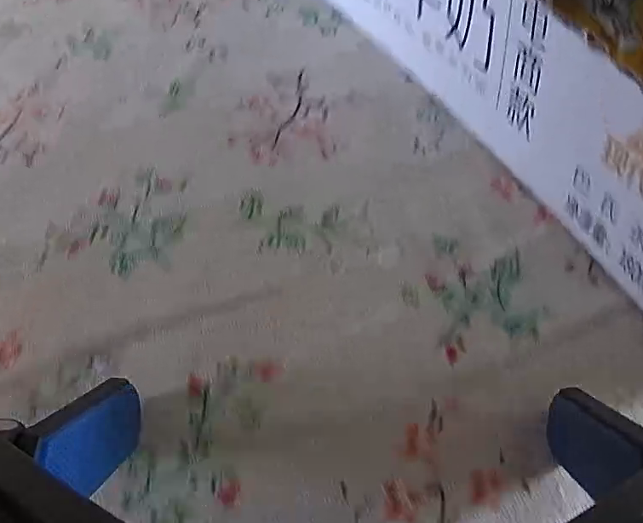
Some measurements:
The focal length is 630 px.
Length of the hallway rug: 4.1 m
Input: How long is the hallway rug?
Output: The hallway rug is 4.1 m long.
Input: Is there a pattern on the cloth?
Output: Yes, a floral one.
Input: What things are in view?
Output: A floral cloth, part of a white printed package, and two gripper fingers with blue pads.
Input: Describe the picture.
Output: A gripper with blue-padded fingers is over a beige cloth printed with red and green flowers, with a white package bearing dark characters at the upper right.
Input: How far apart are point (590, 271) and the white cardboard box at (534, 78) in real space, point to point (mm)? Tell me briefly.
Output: ~59 mm
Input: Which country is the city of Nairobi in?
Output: Nairobi is in Kenya.
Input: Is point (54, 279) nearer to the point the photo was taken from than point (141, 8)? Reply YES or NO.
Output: YES
